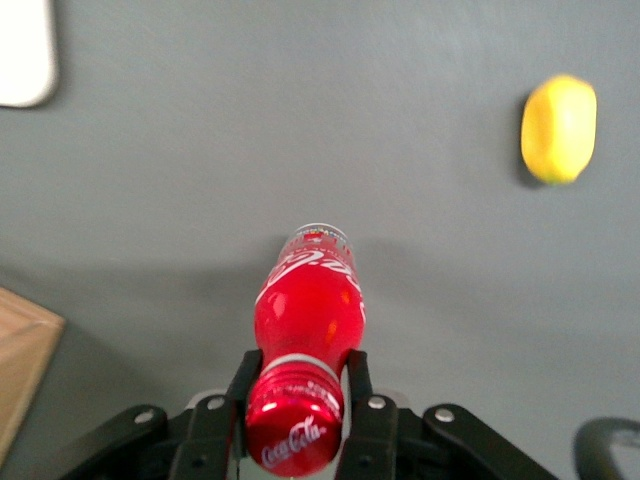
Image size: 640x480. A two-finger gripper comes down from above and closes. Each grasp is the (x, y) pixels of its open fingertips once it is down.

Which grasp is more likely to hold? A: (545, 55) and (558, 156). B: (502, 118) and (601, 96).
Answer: B

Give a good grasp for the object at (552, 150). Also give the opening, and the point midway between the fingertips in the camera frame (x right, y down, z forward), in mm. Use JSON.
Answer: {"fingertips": [[504, 126], [597, 140]], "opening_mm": 85, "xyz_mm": [200, -94, 336]}

